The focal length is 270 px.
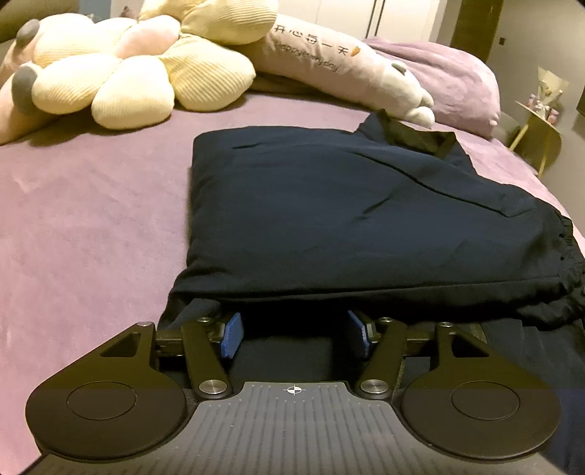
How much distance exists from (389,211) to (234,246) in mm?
86

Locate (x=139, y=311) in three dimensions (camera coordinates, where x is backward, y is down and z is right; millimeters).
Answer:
(-156, 45, -101)

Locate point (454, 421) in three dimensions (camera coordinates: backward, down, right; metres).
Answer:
(-0.043, 0.040, 0.036)

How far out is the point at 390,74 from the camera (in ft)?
1.542

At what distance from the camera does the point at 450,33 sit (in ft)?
7.775

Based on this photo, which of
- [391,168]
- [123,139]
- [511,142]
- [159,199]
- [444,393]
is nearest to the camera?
[444,393]

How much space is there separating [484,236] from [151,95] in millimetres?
442

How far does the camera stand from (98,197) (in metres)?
0.224

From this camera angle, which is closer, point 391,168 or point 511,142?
point 391,168

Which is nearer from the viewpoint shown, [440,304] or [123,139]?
[440,304]

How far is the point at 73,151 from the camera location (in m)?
0.279

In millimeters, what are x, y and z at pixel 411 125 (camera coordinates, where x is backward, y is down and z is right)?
(-511, -252, 254)

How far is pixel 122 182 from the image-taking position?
0.806ft

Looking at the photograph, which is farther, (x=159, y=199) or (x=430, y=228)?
(x=159, y=199)

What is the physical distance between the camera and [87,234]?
18.9cm

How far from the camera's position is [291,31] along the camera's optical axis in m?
0.427

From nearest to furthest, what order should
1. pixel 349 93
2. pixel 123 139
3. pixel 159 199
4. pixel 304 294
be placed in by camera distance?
1. pixel 304 294
2. pixel 159 199
3. pixel 123 139
4. pixel 349 93

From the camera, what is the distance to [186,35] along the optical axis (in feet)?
1.267

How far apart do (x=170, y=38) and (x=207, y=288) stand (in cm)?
53.6

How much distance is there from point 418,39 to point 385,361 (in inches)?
87.44

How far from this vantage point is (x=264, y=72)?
0.497 metres

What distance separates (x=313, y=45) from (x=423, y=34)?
1.739 m

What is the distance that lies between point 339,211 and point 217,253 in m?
0.066
